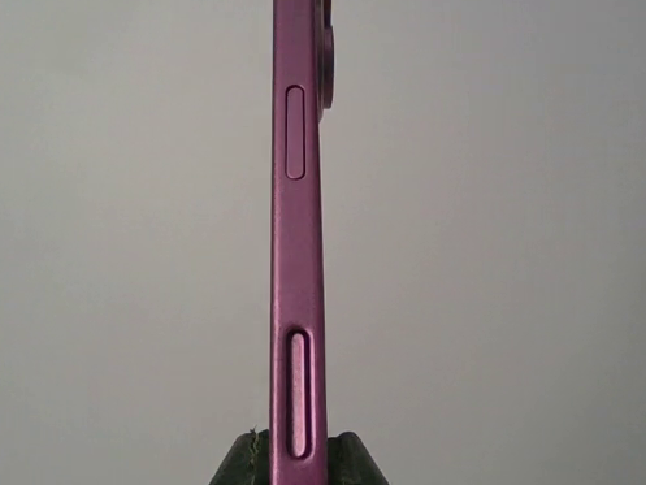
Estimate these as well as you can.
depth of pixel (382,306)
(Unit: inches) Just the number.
18.8
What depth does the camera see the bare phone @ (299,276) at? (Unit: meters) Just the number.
0.082
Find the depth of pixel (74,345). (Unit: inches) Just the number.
20.9
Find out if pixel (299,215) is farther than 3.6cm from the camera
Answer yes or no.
Yes.
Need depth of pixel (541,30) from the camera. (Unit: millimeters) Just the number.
442
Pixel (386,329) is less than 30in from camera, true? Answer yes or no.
Yes.
